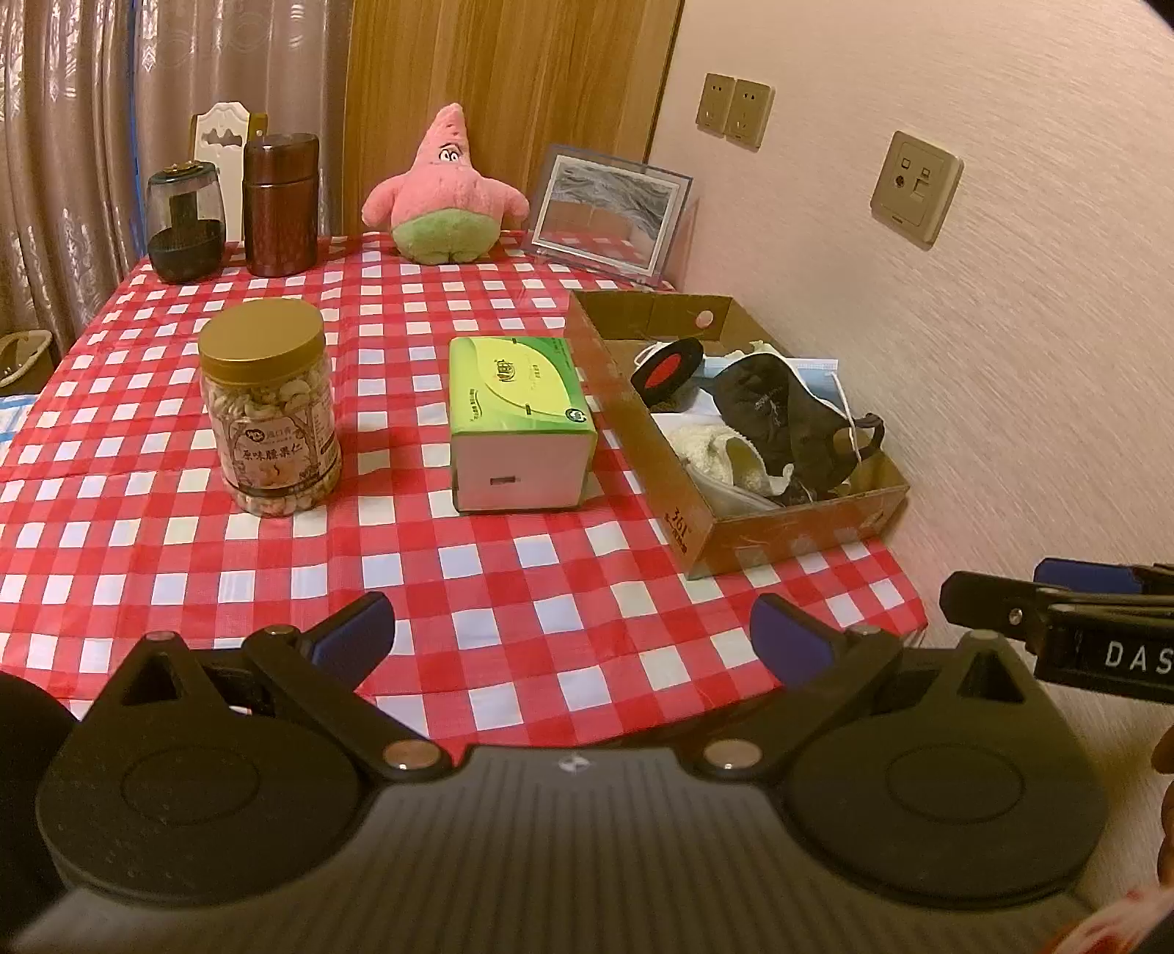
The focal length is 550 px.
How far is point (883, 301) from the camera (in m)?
0.424
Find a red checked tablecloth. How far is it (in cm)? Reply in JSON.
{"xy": [513, 580], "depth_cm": 35.9}
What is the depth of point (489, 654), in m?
0.314
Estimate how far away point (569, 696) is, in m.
0.301
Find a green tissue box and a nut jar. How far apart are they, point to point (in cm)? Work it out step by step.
Green tissue box: pixel (516, 423), depth ~ 35.2 cm
Nut jar: pixel (267, 415), depth ~ 31.3 cm
Offset across the image ~ 16.0 cm
Depth offset = 35.2 - 31.3 = 3.9 cm
Distance = sqrt(offset across the image**2 + depth offset**2) = sqrt(16.0**2 + 3.9**2) = 16.5 cm
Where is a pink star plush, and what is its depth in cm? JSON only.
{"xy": [443, 202], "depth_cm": 65.0}
